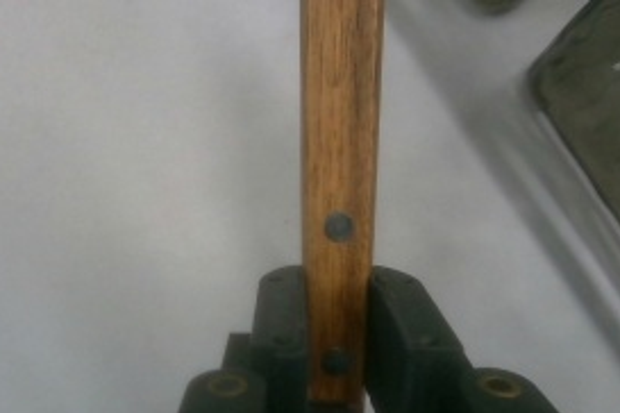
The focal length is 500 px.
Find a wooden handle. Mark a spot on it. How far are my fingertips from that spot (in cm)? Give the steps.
Where the fingertips would meet: pixel (331, 301), depth ≈ 11.2 cm
Wooden handle: pixel (341, 28), depth ≈ 7.5 cm
Forward = object depth - fingertip depth = 7.5 - 11.2 = -3.7 cm
Right of the fingertips ≈ -0.1 cm
Down from the fingertips ≈ -4.4 cm
Total distance = sqrt(forward^2 + right^2 + down^2) = sqrt((-3.7)^2 + (-0.1)^2 + (-4.4)^2) = 5.7 cm
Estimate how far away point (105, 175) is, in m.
0.154
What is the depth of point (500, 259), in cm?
15.1
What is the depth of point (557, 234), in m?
0.151
